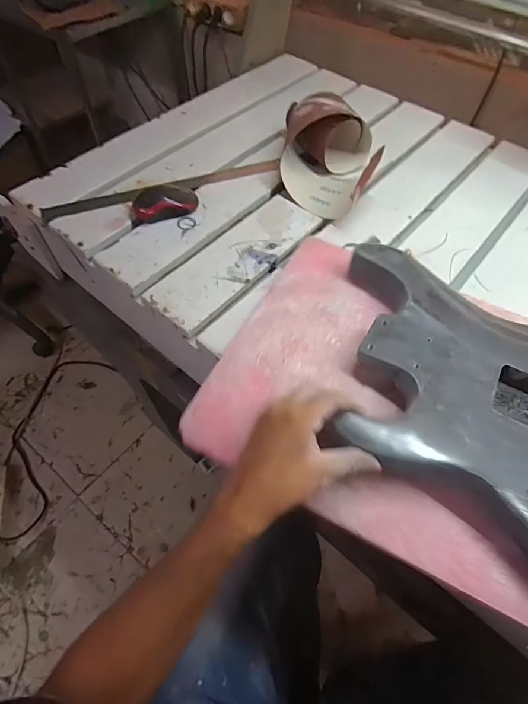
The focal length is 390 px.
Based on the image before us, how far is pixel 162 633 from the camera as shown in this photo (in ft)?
1.036

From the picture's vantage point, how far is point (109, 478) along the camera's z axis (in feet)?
3.825

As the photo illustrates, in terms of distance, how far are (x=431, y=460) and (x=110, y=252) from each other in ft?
1.562

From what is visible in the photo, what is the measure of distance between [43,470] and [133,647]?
1037 mm

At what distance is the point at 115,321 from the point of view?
26.62 inches

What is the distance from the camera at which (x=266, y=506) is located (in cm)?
31.8

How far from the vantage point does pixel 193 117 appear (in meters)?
0.730

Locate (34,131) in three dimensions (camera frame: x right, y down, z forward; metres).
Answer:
(-0.827, -0.791, 1.409)

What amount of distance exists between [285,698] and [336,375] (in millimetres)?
440

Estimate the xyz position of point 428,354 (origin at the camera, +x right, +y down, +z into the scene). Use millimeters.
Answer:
(171, 3, 409)

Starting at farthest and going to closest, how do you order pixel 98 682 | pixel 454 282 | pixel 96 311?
1. pixel 96 311
2. pixel 454 282
3. pixel 98 682

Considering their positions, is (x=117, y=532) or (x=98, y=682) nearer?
(x=98, y=682)

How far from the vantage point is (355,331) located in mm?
474

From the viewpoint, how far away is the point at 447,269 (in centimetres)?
54.7

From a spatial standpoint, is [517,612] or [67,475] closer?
[517,612]

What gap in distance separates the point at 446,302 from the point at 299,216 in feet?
0.871

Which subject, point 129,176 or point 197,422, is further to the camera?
point 129,176

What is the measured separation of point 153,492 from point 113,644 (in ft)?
2.900

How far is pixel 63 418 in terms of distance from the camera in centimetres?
128.1

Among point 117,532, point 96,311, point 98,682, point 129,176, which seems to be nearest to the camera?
point 98,682

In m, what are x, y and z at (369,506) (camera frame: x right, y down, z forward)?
(0.100, 0.146, 0.370)

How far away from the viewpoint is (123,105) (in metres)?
1.486

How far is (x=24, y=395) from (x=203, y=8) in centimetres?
127.0
